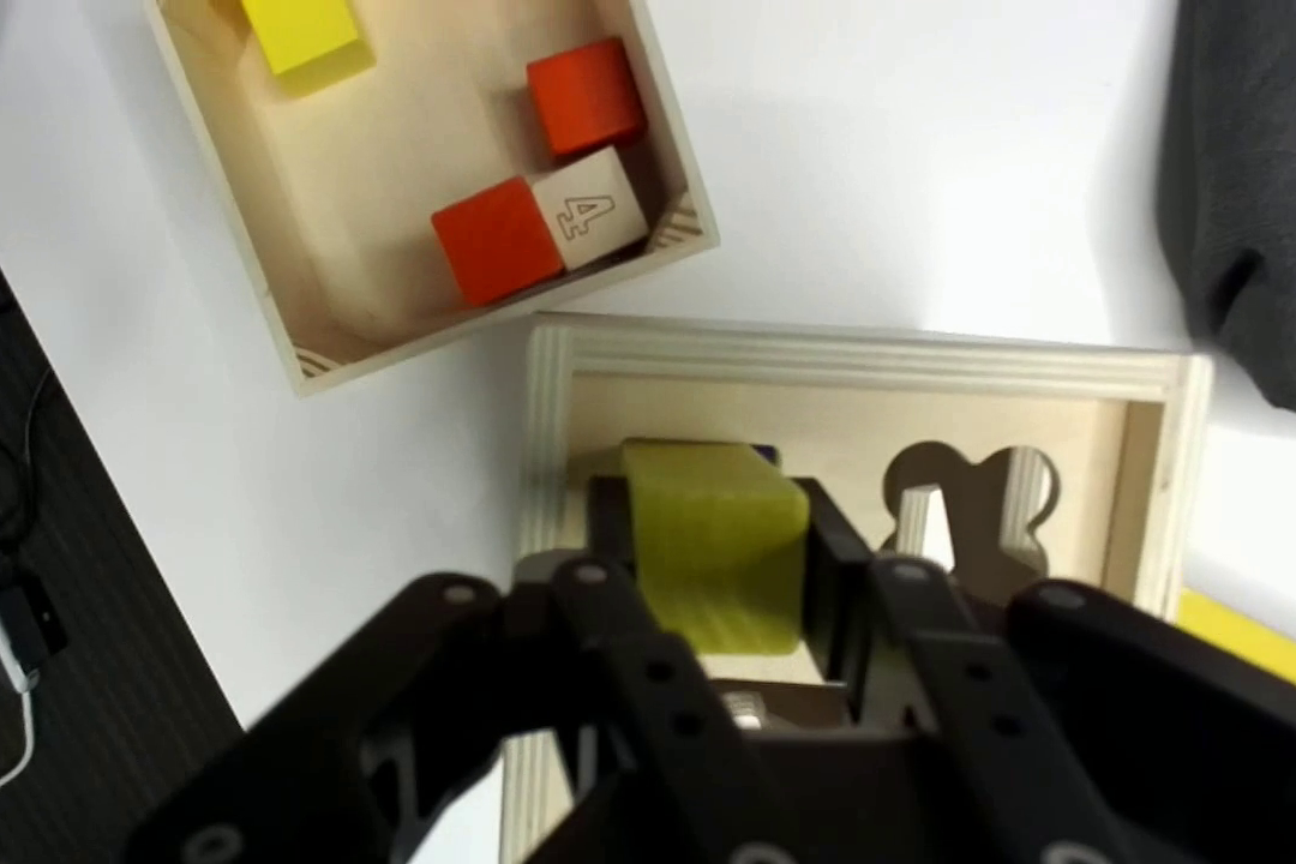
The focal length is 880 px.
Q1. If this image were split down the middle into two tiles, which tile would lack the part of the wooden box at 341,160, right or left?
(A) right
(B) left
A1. A

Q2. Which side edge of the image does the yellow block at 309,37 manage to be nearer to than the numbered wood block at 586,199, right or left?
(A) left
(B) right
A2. A

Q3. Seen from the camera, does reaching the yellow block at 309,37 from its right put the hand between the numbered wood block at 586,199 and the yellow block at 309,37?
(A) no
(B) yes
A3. B

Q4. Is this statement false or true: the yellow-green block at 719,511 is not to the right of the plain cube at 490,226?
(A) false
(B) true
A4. A

